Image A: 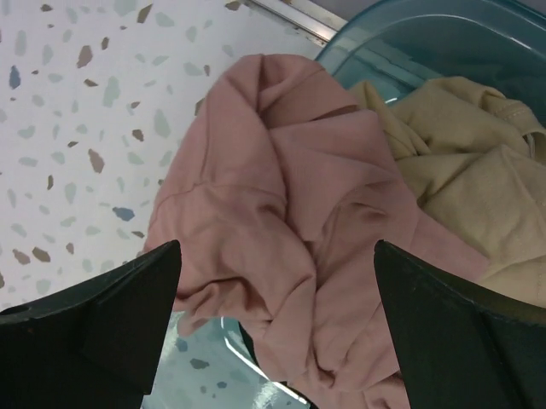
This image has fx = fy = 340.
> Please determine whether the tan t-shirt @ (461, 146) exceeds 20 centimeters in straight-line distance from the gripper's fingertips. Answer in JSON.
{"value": false}
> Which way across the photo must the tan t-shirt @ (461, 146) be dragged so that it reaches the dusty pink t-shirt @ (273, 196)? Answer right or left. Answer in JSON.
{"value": "left"}
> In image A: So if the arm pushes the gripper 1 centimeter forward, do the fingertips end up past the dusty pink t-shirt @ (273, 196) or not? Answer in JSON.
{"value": false}
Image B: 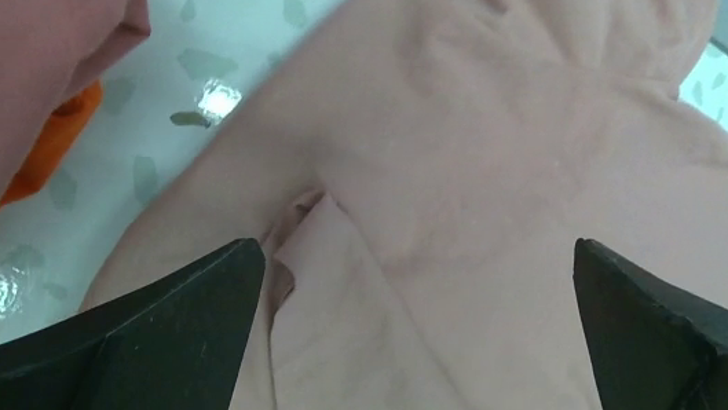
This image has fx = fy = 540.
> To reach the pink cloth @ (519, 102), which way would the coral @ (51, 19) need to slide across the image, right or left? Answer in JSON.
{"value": "right"}
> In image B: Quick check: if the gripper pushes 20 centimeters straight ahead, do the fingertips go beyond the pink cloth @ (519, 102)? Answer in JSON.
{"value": true}
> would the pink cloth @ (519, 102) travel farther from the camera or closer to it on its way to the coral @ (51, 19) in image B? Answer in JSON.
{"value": "closer"}
